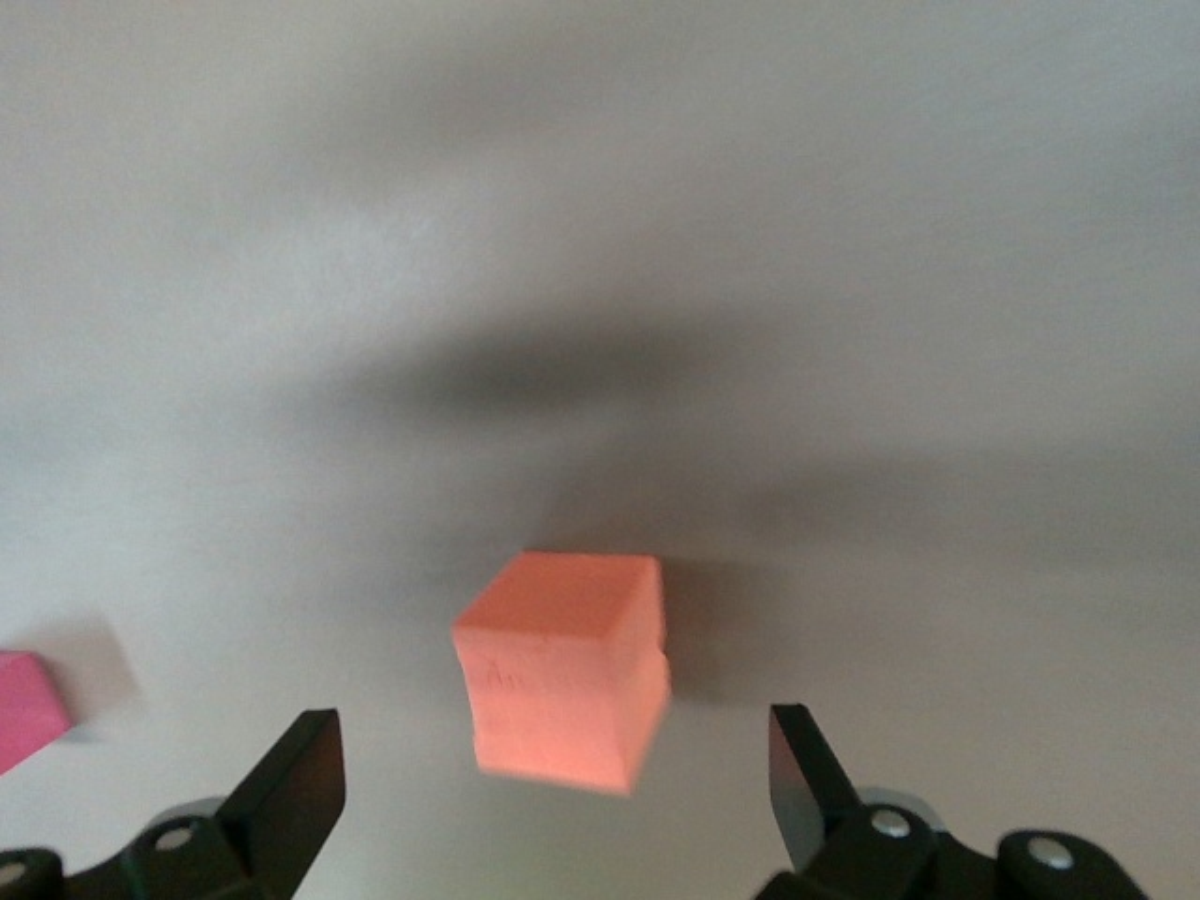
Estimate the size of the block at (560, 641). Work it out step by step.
Real size: about 8.3 cm
Endpoints: (556, 782), (564, 553)
Size in pixels = sqrt((564 - 556)^2 + (782 - 553)^2) = 229 px
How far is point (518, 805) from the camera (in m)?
0.348
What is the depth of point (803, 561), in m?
0.264
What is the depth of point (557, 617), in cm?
24.2
